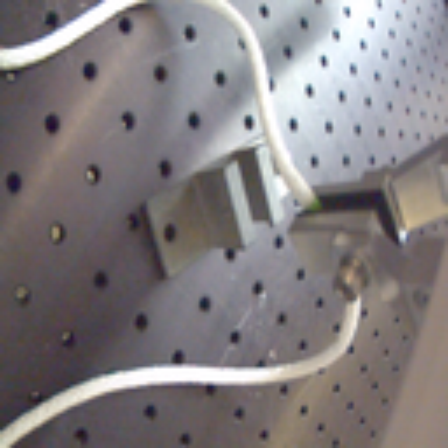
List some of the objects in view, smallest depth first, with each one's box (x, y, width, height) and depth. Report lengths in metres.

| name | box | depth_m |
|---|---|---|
| white cable | [0, 0, 318, 210] | 0.121 |
| silver metal bracket | [147, 147, 137, 129] | 0.162 |

